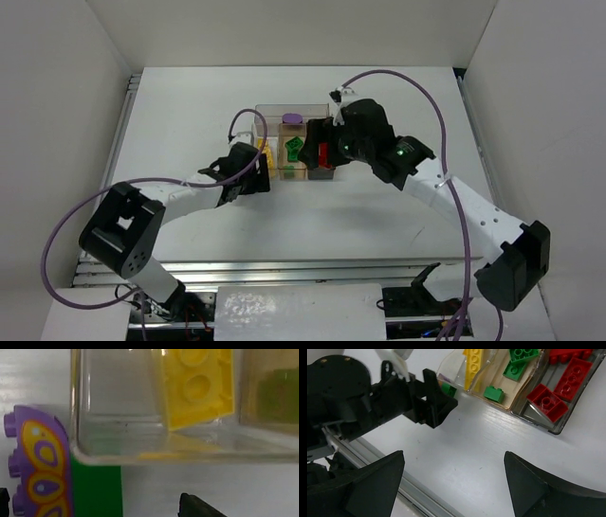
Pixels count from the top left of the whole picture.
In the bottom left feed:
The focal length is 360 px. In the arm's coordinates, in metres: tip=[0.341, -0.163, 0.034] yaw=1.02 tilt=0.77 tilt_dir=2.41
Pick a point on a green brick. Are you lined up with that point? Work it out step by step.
Green brick: at (97, 495)
Spot straight below the gripper: (91, 500)
Offset right in the image ~ 0.001 m
Offset up in the image ~ 0.004 m
Image right, in the arm's axes = (cos(yaw), sin(yaw)) = (cos(1.02), sin(1.02)) = (0.523, 0.852)
Image up, in the arm's axes = (-sin(yaw), cos(yaw)) = (-0.852, 0.523)
Move = offset right * image right + offset up * image up = 0.001 * (0.523, 0.852) + 0.004 * (-0.852, 0.523) = (-0.003, 0.003) m
Target = tip + move = (0.341, -0.163) + (-0.003, 0.003) = (0.338, -0.160) m
Distance to move = sqrt((-0.003)**2 + 0.003**2) = 0.004 m
Lined up (within 0.02 m)? 0.004 < 0.02, so yes
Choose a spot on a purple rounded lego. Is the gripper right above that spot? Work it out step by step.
Purple rounded lego: at (42, 483)
Spot straight below the gripper: (91, 500)
Offset right in the image ~ -0.020 m
Offset up in the image ~ 0.009 m
Image right, in the arm's axes = (cos(yaw), sin(yaw)) = (cos(1.02), sin(1.02)) = (0.523, 0.852)
Image up, in the arm's axes = (-sin(yaw), cos(yaw)) = (-0.852, 0.523)
Move = offset right * image right + offset up * image up = -0.020 * (0.523, 0.852) + 0.009 * (-0.852, 0.523) = (-0.018, -0.012) m
Target = tip + move = (0.341, -0.163) + (-0.018, -0.012) = (0.323, -0.175) m
Distance to move = sqrt((-0.018)**2 + (-0.012)**2) = 0.022 m
Lined up (within 0.02 m)? 0.022 >= 0.02, so no
